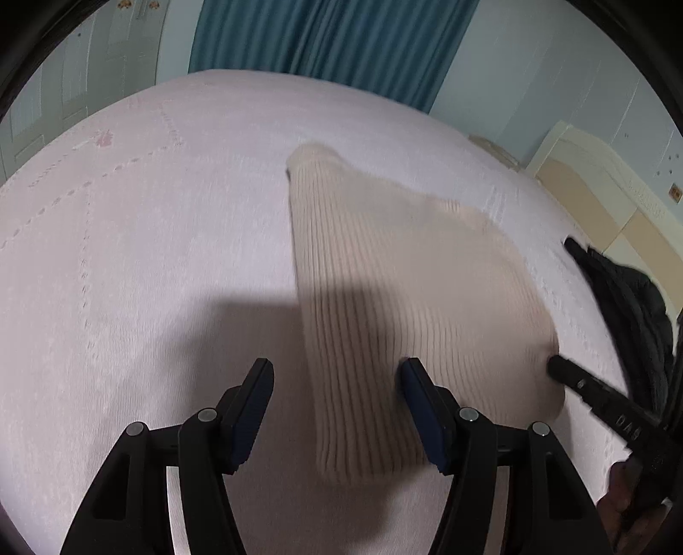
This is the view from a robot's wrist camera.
depth from camera for the cream ribbed garment at column 384, row 299
Roughly is fine.
=> ~6 inches
Which is farther from the spot the photo was taken from, the pink bed at column 149, row 255 or the point at column 395, row 133?
=> the point at column 395, row 133
How far does the camera sit from the point at column 420, row 89? Roughly is fine.
=> ~58 inches
Under 7 inches from the camera, the point at column 187, row 380?
=> yes
